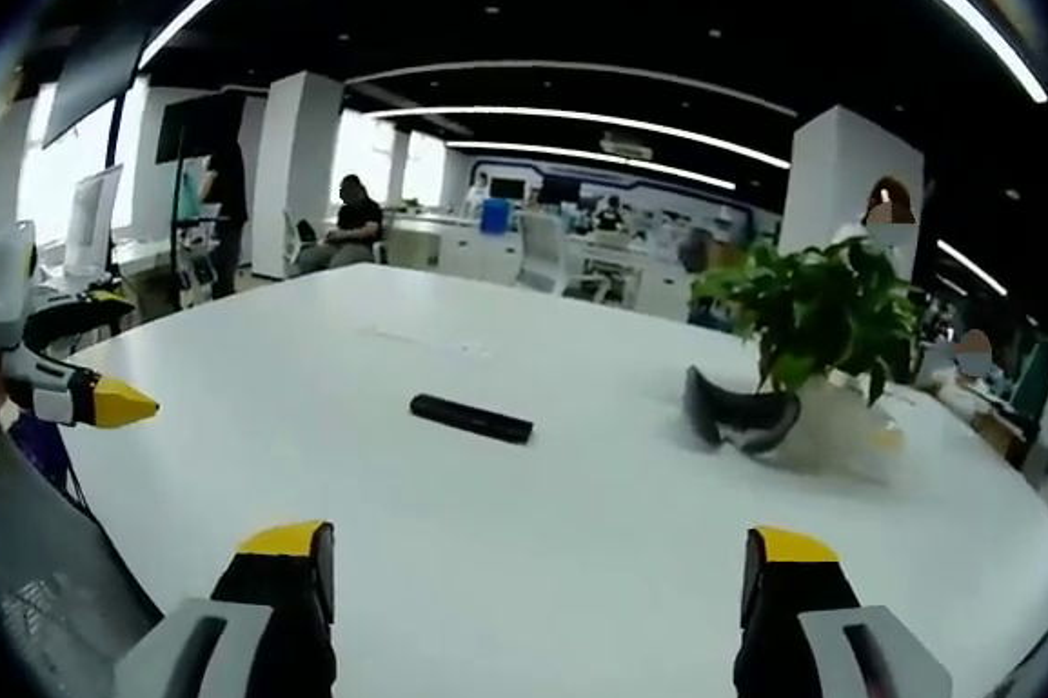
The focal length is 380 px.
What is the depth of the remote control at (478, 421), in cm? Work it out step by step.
Actual size ≈ 14.7 cm
Endpoints: (411, 403), (531, 435)
Apparent size = √((531 − 411)² + (435 − 403)²) = 124 px
Distance from the camera = focal length × actual size ÷ apparent size = 380 × 14.7 ÷ 124 = 45.0 cm
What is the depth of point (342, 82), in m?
3.53
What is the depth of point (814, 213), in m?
2.40
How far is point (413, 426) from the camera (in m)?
0.41
